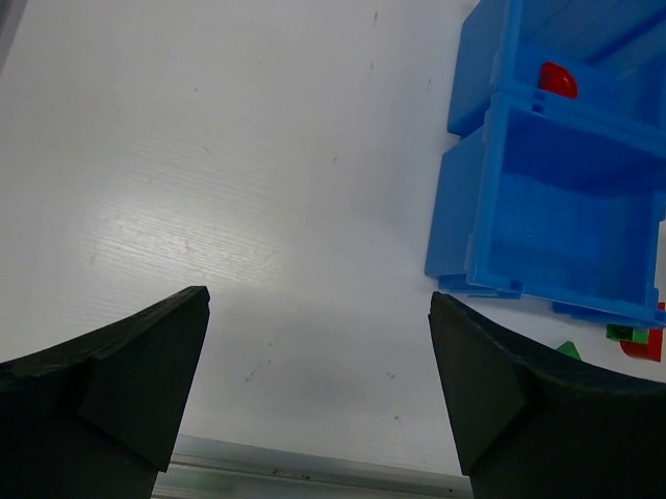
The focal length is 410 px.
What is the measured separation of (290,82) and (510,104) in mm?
199

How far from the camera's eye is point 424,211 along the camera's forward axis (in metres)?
0.409

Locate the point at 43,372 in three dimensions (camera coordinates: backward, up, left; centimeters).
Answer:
(-7.1, -2.1, 5.1)

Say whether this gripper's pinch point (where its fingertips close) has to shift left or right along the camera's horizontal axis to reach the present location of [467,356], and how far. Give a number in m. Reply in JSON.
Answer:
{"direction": "right", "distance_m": 0.042}

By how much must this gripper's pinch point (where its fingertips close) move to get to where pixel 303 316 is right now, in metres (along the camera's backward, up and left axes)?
(-0.225, -0.041, 0.021)

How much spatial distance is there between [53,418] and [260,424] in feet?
1.033

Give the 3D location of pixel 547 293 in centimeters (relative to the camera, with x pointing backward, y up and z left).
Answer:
(-30.6, -3.1, -16.2)

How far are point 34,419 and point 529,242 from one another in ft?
1.473

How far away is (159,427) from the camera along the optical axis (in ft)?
0.363

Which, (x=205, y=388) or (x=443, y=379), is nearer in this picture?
(x=443, y=379)

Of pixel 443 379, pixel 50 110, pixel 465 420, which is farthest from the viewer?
pixel 50 110

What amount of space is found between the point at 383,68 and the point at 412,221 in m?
0.160

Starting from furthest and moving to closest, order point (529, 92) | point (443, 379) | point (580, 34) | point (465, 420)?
point (580, 34) > point (529, 92) > point (443, 379) > point (465, 420)

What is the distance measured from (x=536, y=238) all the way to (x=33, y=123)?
48.6 cm

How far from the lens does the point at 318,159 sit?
0.390m

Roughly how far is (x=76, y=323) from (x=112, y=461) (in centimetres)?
29.5

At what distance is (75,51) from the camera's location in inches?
13.78

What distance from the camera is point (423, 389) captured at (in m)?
0.394

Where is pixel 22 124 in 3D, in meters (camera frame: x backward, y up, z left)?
(-0.336, 0.107, 0.258)

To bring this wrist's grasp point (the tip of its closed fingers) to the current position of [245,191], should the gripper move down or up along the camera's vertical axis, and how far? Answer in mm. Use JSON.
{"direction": "up", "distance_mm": 72}

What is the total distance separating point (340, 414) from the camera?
1.227ft

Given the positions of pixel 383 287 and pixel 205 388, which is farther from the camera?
pixel 383 287

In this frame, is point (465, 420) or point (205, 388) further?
point (205, 388)

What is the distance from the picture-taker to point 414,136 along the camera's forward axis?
1.359ft

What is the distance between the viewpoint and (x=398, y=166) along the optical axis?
407 mm

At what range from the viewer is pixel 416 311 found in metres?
0.398

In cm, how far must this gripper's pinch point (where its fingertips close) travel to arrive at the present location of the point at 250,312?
22.8
